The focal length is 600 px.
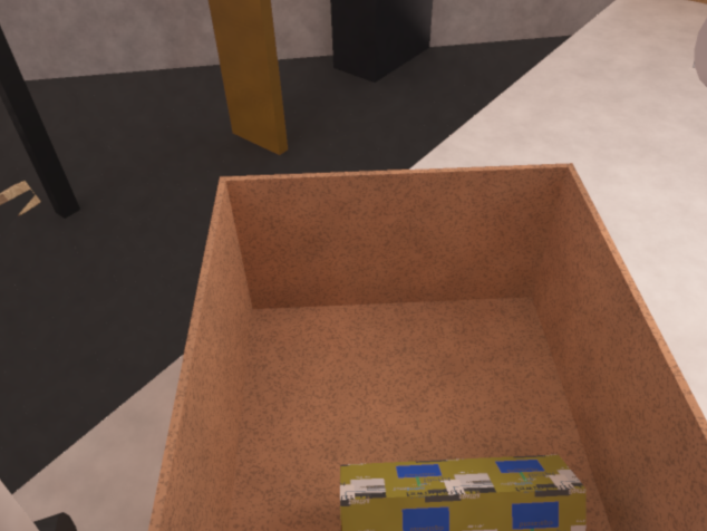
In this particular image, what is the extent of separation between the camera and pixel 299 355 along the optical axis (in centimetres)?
76.3

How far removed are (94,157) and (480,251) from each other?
85.92 inches

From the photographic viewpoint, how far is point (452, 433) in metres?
0.680

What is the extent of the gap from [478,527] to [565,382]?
0.806ft

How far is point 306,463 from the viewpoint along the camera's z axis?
0.657 m

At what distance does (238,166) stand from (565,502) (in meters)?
2.105

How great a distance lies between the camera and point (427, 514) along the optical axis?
20.82 inches

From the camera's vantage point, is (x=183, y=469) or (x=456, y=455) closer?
(x=183, y=469)

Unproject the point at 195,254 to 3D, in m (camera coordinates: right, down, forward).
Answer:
(-0.544, -0.037, 2.063)

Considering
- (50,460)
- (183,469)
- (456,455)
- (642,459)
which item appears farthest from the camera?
(50,460)

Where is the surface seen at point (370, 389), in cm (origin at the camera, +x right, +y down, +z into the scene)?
(2.1, 15.1, 72.4)

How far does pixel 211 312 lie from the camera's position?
0.571 m

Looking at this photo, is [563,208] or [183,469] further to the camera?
[563,208]

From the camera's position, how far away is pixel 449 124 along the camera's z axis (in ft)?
8.631

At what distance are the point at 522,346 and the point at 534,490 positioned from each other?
0.262 meters

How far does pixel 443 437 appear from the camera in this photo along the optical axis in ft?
2.217

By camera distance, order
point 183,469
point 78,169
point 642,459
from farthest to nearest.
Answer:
point 78,169 > point 642,459 > point 183,469

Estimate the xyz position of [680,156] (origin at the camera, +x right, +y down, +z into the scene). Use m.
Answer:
(0.582, -0.193, 1.062)

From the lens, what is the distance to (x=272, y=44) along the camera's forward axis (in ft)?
7.140

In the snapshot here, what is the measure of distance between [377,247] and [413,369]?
159 mm

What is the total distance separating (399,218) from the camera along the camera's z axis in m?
0.717

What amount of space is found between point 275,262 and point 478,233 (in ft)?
0.844
